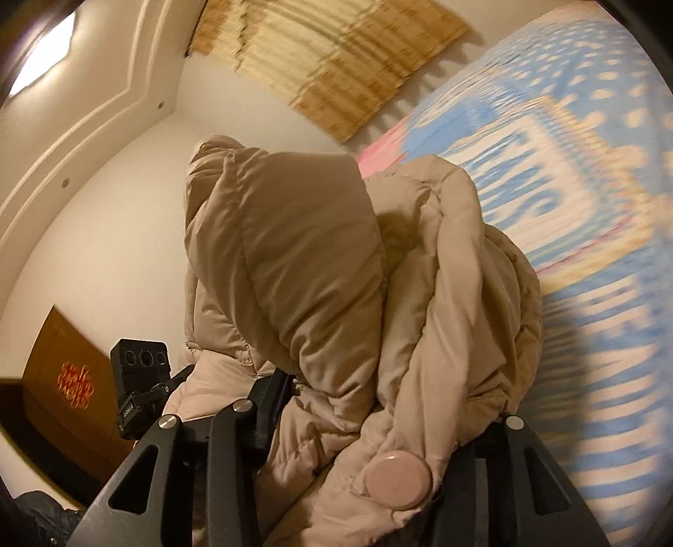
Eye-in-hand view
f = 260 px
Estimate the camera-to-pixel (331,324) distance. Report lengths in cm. around 7.0 cm
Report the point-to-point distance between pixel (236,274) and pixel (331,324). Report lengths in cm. around 3.1 cm
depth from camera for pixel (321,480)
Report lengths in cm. around 6.2 cm
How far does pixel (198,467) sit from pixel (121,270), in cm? around 206.5 cm
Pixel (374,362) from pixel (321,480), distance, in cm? around 4.1 cm
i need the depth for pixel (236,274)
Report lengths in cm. around 7.0 cm
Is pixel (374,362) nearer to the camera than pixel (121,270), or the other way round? pixel (374,362)
